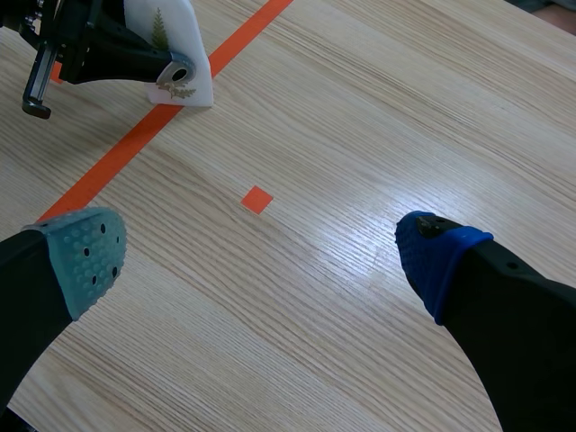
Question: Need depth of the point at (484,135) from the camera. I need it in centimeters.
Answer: about 35.4 centimeters

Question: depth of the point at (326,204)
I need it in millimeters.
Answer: about 307 millimeters

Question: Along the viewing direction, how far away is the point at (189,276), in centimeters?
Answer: about 27.0 centimeters

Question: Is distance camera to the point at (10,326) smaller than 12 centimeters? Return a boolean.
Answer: true

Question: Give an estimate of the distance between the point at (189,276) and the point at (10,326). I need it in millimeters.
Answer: about 200 millimeters

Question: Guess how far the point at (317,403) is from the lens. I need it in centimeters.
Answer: about 24.8 centimeters

